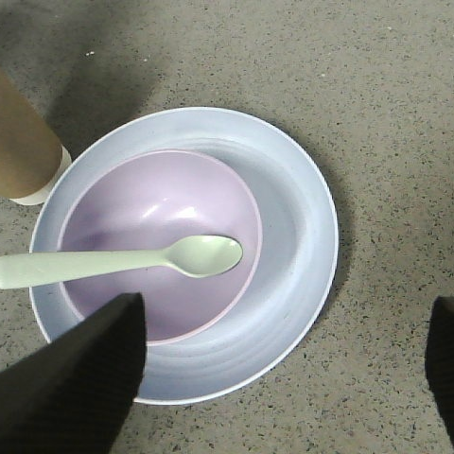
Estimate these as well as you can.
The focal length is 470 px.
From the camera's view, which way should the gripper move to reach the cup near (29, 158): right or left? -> Left
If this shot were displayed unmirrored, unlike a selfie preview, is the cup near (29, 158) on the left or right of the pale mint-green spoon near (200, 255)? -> Left
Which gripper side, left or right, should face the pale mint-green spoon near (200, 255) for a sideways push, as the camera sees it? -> Left
